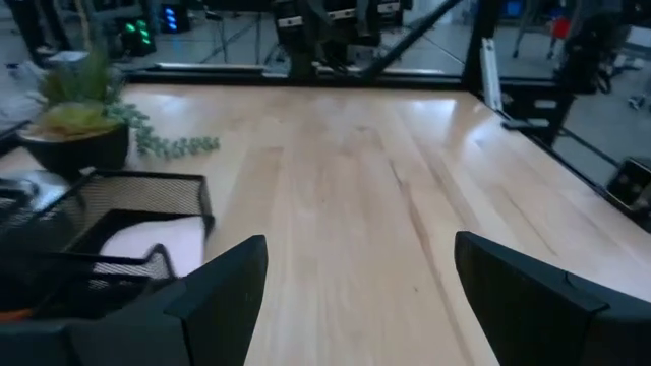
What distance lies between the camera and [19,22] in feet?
10.711

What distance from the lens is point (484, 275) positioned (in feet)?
0.290

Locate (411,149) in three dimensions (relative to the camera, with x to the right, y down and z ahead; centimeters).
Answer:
(11.7, -5.1, 46.1)

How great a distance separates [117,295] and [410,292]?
0.205 meters

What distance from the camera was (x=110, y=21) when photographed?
163.52 inches

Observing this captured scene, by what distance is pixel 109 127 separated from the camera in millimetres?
352

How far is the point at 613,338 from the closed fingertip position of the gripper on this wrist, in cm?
6.7

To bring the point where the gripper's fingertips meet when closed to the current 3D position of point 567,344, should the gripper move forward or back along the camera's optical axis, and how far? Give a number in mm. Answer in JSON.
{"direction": "back", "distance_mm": 47}

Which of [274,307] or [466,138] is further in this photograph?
[466,138]

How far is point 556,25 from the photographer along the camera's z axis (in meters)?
4.544

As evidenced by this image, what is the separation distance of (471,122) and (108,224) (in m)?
0.536

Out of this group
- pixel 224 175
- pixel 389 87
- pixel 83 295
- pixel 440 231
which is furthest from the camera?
pixel 389 87

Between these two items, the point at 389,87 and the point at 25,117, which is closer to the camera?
the point at 25,117

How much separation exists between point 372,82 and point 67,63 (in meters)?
0.521

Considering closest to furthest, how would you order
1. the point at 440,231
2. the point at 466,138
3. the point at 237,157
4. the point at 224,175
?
the point at 440,231
the point at 224,175
the point at 237,157
the point at 466,138

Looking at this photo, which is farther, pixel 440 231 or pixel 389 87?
pixel 389 87

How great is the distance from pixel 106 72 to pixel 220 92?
0.292m

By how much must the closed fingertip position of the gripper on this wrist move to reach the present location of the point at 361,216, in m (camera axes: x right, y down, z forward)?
(0.023, 0.011, 0.222)

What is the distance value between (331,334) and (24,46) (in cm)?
484.1

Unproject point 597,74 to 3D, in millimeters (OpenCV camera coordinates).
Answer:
(574, -238, 693)

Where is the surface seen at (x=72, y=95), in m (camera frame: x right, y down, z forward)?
(-0.279, -0.100, 0.355)

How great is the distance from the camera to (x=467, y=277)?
0.098 metres

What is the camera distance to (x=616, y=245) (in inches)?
11.99

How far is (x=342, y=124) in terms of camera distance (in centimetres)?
53.3

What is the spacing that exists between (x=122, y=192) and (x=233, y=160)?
0.144 m

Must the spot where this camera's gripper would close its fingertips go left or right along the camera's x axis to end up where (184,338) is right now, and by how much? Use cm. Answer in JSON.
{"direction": "left", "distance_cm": 3.6}

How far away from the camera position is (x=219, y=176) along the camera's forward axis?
0.388 metres
